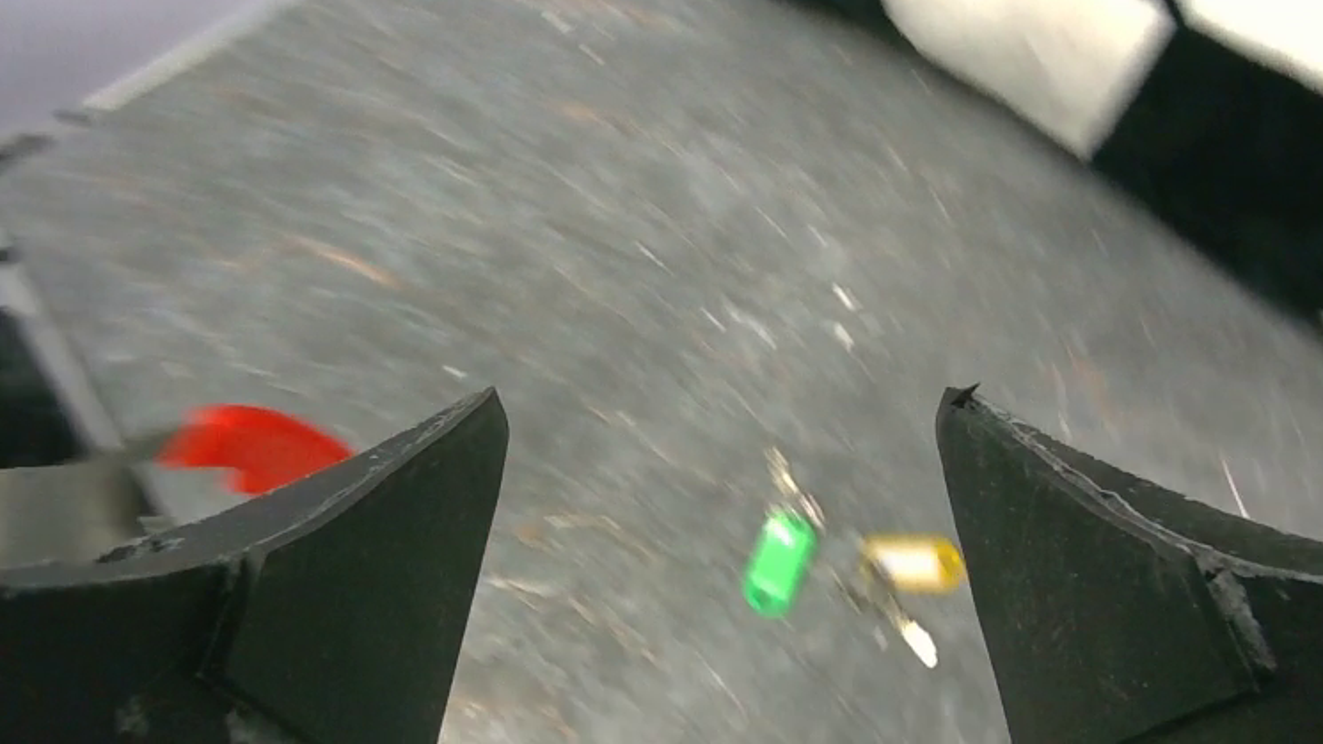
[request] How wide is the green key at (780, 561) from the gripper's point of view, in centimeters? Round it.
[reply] It measures about 3 centimeters.
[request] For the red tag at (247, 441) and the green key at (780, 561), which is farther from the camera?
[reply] That's the green key.
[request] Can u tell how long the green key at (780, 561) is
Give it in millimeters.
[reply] My estimate is 50 millimeters.
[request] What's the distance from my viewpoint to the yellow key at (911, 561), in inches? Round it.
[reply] It's about 14 inches away.
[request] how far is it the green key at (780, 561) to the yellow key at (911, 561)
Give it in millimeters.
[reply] Around 63 millimeters, point to point.
